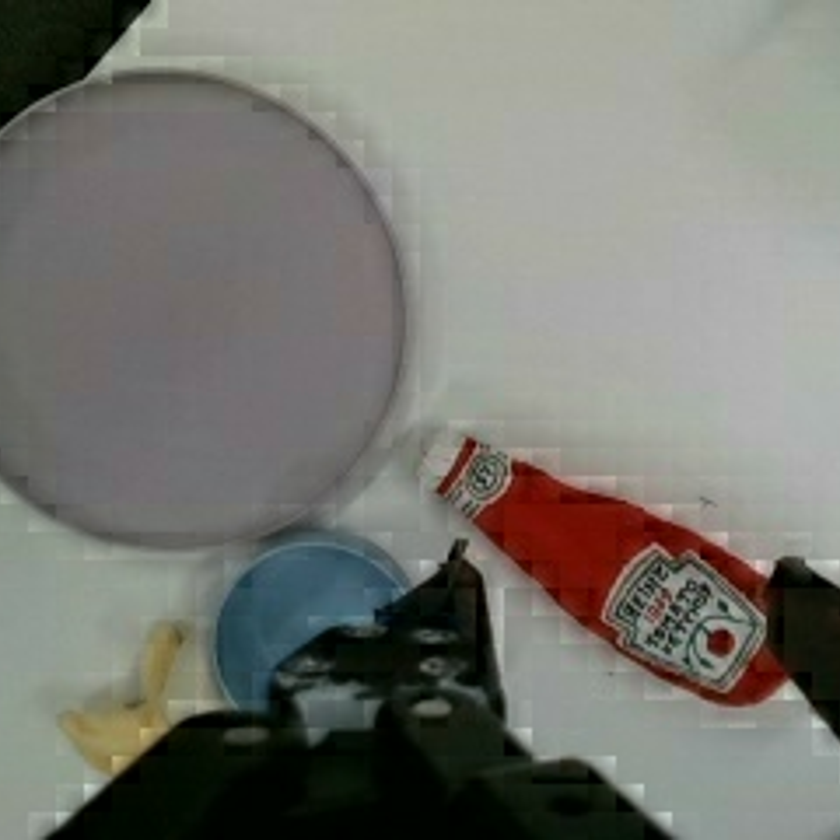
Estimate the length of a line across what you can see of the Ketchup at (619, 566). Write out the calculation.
Physical size ≈ 6.4 cm
Endpoints: (585, 624), (650, 516)
Size in pixels = √((650 − 585)² + (624 − 516)²) = 126 px
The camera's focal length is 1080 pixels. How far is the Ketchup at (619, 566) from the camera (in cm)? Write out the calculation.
Depth = focal length × physical size ÷ size in pixels = 1080 × 6.4 ÷ 126 = 54.9 cm
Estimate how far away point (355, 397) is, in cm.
53.8
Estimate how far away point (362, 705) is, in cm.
12.0
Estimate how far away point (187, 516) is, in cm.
53.0
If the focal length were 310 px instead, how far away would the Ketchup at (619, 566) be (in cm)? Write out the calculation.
Depth = focal length × physical size ÷ size in pixels = 310 × 6.4 ÷ 126 = 15.7 cm
